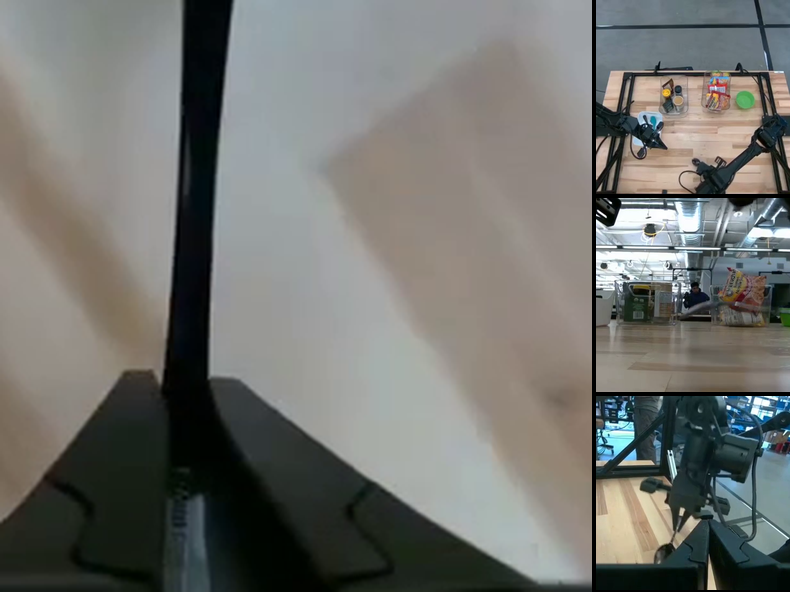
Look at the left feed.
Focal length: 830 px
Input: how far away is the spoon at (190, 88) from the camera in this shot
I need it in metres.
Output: Approximately 0.091m
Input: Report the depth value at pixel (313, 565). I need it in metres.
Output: Approximately 0.063m
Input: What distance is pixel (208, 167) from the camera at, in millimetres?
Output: Approximately 93mm
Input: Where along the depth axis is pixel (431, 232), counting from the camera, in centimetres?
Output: Approximately 14.1cm
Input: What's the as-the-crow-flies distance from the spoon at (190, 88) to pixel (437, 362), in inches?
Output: Approximately 2.9in
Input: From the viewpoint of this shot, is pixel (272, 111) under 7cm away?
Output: No
